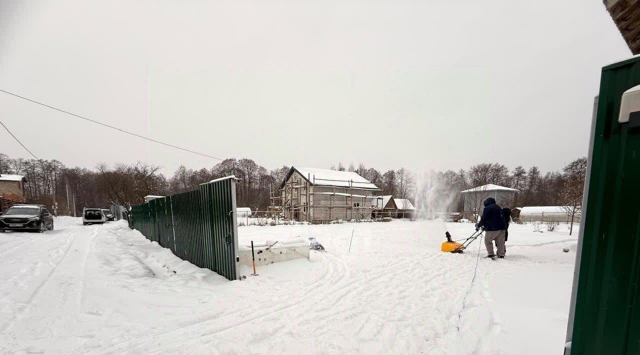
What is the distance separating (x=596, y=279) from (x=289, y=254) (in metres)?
6.28

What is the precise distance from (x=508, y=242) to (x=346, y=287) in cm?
1019

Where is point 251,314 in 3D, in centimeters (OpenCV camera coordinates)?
(-107, 215, 379)

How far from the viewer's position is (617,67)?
1.63 metres

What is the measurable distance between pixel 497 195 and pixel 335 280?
4825 centimetres

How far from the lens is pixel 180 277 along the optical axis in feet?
18.6

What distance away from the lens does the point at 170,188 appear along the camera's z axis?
62.7 metres

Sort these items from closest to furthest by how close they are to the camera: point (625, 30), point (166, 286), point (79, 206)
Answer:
point (625, 30)
point (166, 286)
point (79, 206)

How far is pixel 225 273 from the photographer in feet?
18.7

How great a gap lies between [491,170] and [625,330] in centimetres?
6716

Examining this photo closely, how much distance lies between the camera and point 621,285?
155cm

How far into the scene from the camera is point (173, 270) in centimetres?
632

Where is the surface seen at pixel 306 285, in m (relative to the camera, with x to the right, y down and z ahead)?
(-0.30, 2.33, 5.21)

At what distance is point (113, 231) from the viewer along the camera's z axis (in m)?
17.4

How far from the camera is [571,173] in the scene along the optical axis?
19.6m

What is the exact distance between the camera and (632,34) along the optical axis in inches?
135

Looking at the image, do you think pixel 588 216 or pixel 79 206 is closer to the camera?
pixel 588 216

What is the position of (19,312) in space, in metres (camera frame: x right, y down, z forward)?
(-4.56, 2.04, 3.66)

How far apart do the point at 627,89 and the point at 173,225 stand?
33.4 feet

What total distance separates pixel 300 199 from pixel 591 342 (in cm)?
3295

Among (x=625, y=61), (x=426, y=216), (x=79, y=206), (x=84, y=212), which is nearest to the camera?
(x=625, y=61)

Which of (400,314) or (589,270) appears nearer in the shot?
(589,270)

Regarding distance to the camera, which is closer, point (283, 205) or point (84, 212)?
point (84, 212)
